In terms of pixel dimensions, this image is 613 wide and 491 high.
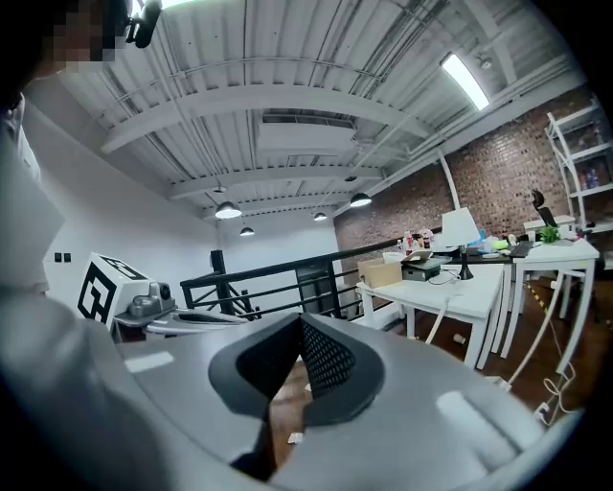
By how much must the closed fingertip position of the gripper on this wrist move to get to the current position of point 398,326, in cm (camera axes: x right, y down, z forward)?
(111.1, 92.5, 123.5)

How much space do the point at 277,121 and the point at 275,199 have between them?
3434mm

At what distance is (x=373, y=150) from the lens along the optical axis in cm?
223.9

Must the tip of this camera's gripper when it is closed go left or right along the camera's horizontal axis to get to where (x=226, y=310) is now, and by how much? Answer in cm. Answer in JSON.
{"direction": "left", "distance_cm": 123.8}

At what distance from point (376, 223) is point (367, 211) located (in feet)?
2.078

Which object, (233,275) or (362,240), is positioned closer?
(233,275)

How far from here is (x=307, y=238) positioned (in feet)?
21.467

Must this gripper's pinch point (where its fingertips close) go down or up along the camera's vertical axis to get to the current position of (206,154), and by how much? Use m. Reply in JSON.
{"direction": "up", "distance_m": 1.574}

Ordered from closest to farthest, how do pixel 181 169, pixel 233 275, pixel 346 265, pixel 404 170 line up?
1. pixel 233 275
2. pixel 181 169
3. pixel 404 170
4. pixel 346 265

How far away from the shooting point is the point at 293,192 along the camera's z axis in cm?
475.9

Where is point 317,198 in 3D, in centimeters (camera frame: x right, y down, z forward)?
(56.0, -158.0, 530.3)

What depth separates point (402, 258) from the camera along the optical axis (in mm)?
1005

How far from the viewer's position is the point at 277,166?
10.004 feet

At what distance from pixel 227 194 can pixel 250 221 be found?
2.319m

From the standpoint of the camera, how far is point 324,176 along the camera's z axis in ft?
10.812

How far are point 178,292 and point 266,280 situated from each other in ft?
12.326

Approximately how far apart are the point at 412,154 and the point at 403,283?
3.300 m

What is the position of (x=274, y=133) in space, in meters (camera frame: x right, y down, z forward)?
(-0.379, -1.450, 1.683)

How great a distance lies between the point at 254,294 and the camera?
4.120 feet

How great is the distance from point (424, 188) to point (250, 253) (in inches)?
243.73

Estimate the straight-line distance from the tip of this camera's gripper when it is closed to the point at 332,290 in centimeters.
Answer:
142.7

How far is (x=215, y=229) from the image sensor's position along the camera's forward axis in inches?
219.27

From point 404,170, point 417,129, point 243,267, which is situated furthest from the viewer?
point 243,267

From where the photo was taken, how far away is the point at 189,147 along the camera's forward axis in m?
1.755

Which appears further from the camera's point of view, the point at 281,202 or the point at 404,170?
the point at 281,202

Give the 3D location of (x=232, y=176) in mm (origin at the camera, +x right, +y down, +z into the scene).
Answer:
(-1512, -1382, 2802)

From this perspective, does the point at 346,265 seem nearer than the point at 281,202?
No
